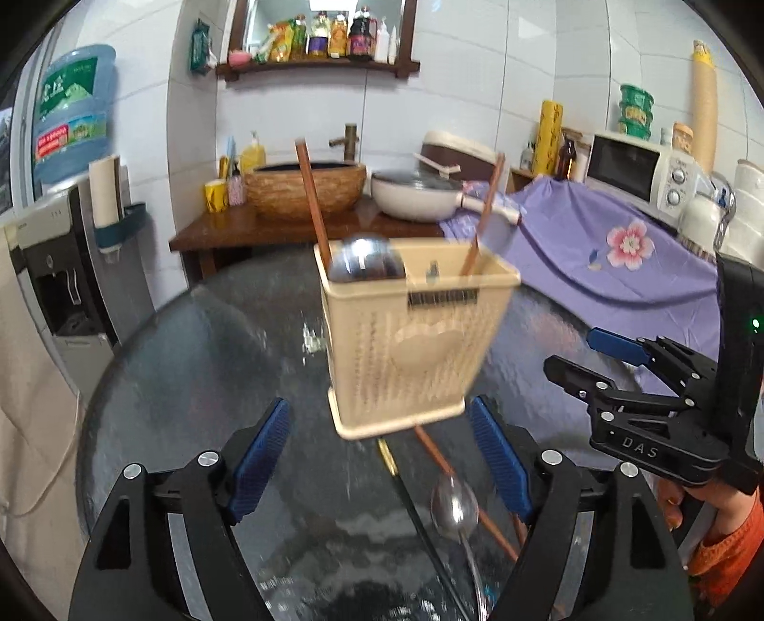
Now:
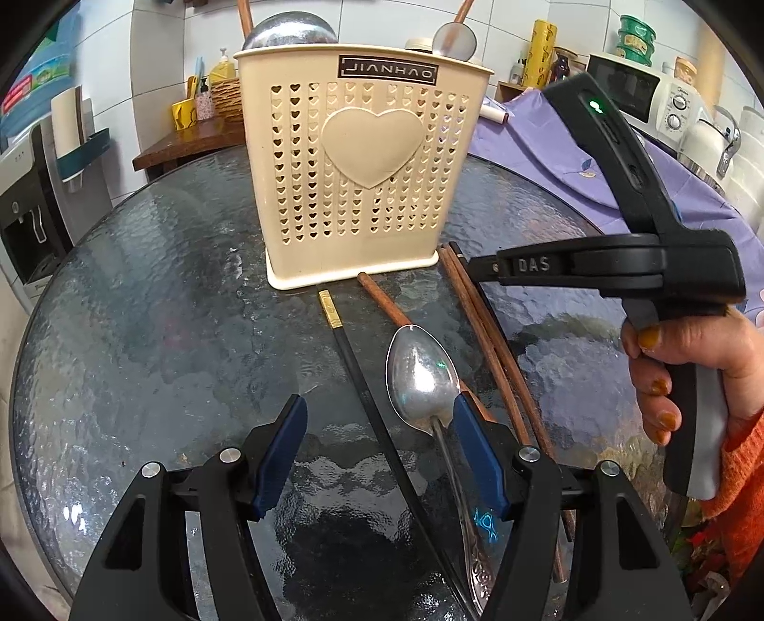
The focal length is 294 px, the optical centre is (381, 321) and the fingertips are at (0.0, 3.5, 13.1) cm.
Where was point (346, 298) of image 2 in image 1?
[397, 444]
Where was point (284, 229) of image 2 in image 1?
[355, 401]
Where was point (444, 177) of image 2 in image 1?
[474, 355]
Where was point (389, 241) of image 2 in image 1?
[429, 399]
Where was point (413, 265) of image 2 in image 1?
[446, 413]
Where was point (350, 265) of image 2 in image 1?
[400, 418]
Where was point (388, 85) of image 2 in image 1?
[442, 307]
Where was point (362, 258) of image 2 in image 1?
[409, 412]
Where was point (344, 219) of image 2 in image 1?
[398, 392]
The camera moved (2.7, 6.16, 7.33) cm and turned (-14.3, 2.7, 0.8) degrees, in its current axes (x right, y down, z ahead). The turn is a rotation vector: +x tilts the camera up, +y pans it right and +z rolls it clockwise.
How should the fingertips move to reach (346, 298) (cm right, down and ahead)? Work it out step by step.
Same point in image 1: (397, 444)
Lens distortion: too large to triangulate
Estimated depth ≈ 19.9 cm
Right of the camera = (x − centre x) × depth / focal length = (346 − 381) × 19.9 / 294 = -2.4 cm
Down from the camera = (y − centre y) × depth / focal length = (298 − 321) × 19.9 / 294 = -1.6 cm
From the fingertips = (right, down, depth) − fingertips = (-2.4, -1.6, 19.9) − (0.0, 3.5, 13.1) = (-2.4, -5.1, 6.8) cm
Between the fingers? no
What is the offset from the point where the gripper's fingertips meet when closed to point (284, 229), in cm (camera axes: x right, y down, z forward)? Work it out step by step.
Same point in image 1: (355, 401)
Lens distortion: too large to triangulate
Estimated depth ≈ 16.4 cm
Right of the camera ≈ -5.9 cm
Down from the camera ≈ -5.6 cm
From the fingertips = (right, down, depth) − fingertips = (-5.9, -5.6, 16.4) − (0.0, 3.5, 13.1) = (-5.9, -9.1, 3.3) cm
Between the fingers? no
